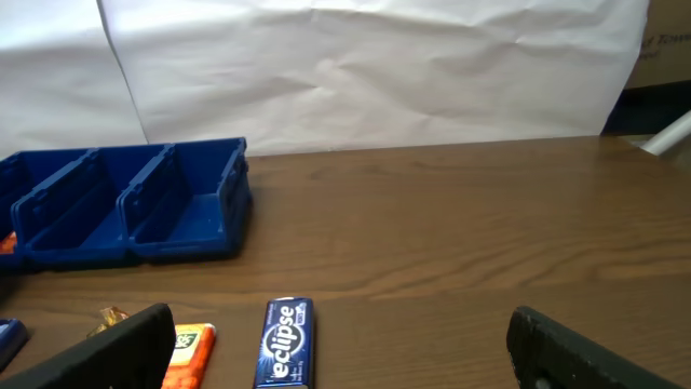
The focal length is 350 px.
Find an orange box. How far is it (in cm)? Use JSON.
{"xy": [190, 346], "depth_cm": 26.9}
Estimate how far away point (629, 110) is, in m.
0.73
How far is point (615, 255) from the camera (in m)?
0.36
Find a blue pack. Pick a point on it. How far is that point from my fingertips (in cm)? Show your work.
Where the fingertips would meet: at (344, 306), depth: about 9.9 cm
Blue pack: at (283, 345), depth: about 25.8 cm
Forward = object depth - fingertip depth = 25.8 - 9.9 = 15.9 cm
Right of the fingertips: about -4.4 cm
Down from the fingertips: about 7.7 cm
Distance = sqrt(forward^2 + right^2 + down^2) = sqrt(15.9^2 + (-4.4)^2 + 7.7^2) = 18.2 cm
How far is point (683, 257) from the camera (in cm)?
35.5
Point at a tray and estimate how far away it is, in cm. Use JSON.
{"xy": [129, 205], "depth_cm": 35.3}
